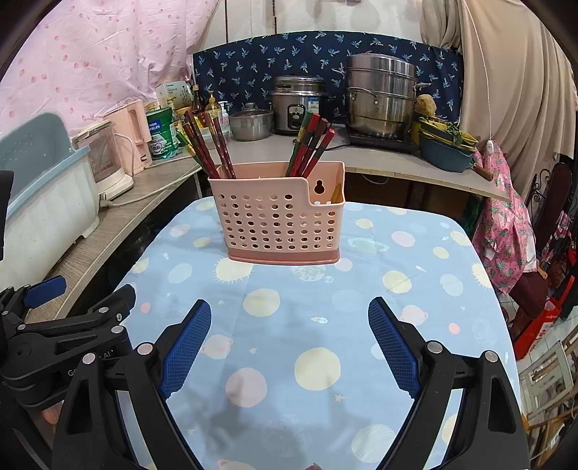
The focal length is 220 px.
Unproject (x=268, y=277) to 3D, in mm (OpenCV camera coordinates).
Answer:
(-33, 52, 334)

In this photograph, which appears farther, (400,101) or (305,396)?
(400,101)

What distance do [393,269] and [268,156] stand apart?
1.678 feet

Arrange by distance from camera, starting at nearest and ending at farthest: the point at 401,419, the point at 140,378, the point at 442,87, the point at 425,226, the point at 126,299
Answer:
the point at 140,378, the point at 126,299, the point at 401,419, the point at 425,226, the point at 442,87

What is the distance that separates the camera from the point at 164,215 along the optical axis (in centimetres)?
61.1

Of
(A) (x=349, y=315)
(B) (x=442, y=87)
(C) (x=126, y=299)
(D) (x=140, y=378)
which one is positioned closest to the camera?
(D) (x=140, y=378)

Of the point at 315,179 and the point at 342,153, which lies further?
the point at 342,153

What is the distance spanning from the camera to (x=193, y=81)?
3.124 ft

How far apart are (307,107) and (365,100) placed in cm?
23.5

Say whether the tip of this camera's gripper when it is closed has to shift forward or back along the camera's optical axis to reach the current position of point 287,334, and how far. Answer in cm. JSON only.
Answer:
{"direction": "forward", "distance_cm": 13.0}

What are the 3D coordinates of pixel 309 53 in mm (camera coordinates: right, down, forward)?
(88, -911, 789)

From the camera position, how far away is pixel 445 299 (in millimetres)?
272

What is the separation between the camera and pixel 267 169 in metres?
0.324

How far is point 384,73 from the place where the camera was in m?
0.538

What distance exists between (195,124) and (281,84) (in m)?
0.684

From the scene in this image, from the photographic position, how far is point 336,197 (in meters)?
0.329

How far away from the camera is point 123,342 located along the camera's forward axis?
3.03 inches

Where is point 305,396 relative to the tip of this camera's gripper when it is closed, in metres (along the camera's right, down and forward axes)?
(0.015, 0.127, 0.068)

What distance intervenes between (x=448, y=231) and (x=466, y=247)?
6.0 cm

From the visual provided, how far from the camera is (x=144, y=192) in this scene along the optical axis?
1.534 feet

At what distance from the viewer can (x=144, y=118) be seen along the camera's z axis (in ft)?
1.642

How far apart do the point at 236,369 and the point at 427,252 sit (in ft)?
1.188

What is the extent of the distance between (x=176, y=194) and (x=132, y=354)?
25.97 inches

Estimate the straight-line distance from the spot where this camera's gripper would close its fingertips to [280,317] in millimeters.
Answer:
161

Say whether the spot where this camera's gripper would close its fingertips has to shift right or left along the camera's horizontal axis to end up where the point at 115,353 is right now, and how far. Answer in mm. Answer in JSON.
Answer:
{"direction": "left", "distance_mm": 86}

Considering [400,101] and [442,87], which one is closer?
[400,101]

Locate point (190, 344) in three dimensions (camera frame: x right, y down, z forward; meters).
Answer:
(-0.045, 0.046, 0.087)
